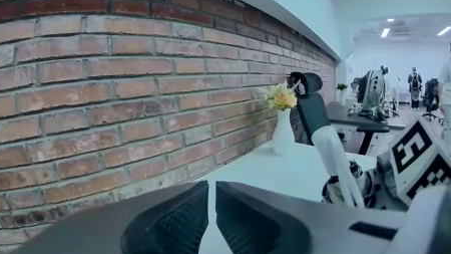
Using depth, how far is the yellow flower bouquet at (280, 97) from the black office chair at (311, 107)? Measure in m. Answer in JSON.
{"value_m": 0.430}
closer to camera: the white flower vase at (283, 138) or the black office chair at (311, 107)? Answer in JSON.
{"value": "white flower vase"}
